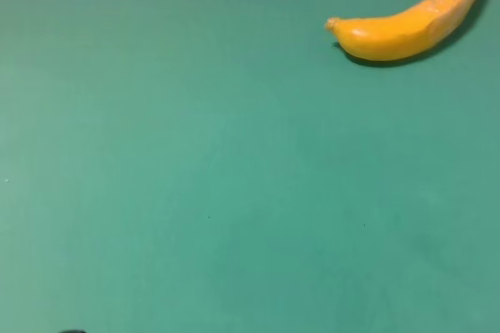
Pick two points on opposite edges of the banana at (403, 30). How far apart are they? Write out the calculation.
Real size: about 11.4 cm
Endpoints: (340, 44), (464, 17)
Size in pixels = sqrt((464 - 340)^2 + (44 - 17)^2) = 127 px
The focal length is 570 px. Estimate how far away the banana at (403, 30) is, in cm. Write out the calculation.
Depth = focal length * real size / size in pixels = 570 * 11.4 / 127 = 51.2 cm
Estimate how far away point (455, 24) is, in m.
0.505
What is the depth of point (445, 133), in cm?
46.0
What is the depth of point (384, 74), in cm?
49.7
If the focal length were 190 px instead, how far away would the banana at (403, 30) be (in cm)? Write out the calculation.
Depth = focal length * real size / size in pixels = 190 * 11.4 / 127 = 17.1 cm
